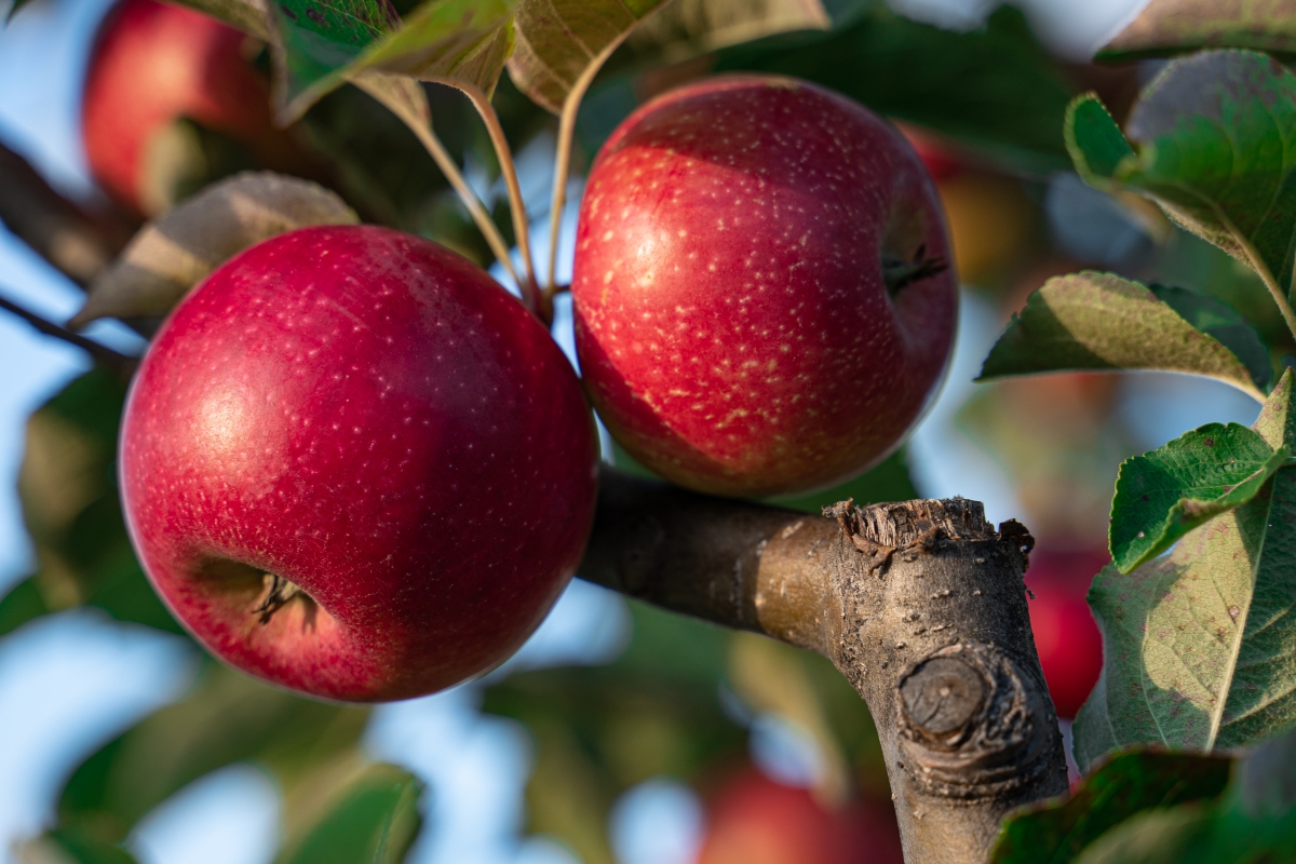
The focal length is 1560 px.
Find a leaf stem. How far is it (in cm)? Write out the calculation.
Pixel: (566, 154)
Endpoints: (545, 302), (623, 32)
Span in pixels = √((623 − 545)² + (302 − 32)²) = 281 px
Real span ≈ 5.0 cm
Depth = focal length × real span / span in pixels = 1560 × 5.0 / 281 = 27.8 cm
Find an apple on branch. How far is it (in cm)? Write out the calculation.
Pixel: (358, 467)
Endpoints: (183, 304), (532, 625)
Span in pixels = √((532 − 183)² + (625 − 304)²) = 474 px
Real span ≈ 7.7 cm
Depth = focal length × real span / span in pixels = 1560 × 7.7 / 474 = 25.3 cm
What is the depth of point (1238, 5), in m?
0.263
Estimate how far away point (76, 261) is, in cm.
34.7
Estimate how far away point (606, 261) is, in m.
0.262
